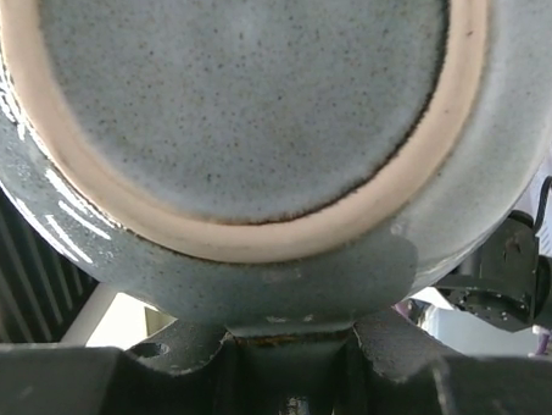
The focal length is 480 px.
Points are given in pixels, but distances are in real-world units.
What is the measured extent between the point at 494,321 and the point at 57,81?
42.1cm

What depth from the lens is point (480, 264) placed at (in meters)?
0.38

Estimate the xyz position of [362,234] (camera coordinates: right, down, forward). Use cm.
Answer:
(1.2, 0.4, 6.8)

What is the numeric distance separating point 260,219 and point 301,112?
16 millimetres

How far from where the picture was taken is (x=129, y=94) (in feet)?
0.21

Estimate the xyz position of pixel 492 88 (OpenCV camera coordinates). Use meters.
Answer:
(0.030, -0.016, 0.063)

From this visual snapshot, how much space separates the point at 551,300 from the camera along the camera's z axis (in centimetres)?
38.8

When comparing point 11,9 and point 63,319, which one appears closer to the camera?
point 11,9

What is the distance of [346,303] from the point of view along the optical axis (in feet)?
0.25

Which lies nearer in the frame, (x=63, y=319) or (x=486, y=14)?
(x=486, y=14)

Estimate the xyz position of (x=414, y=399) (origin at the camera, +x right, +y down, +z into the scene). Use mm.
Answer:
(9, 13, 32)

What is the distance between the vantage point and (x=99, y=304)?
9.950ft

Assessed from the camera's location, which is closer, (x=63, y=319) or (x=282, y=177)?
(x=282, y=177)

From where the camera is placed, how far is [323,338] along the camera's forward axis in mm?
79

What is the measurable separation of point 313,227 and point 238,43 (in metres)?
0.03

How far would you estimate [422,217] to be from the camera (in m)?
0.07

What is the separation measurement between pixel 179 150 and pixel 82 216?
18 mm

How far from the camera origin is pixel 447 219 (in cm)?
7.1

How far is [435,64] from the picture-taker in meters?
0.06

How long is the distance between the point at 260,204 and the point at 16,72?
37mm

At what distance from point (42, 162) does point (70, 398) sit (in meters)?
0.04
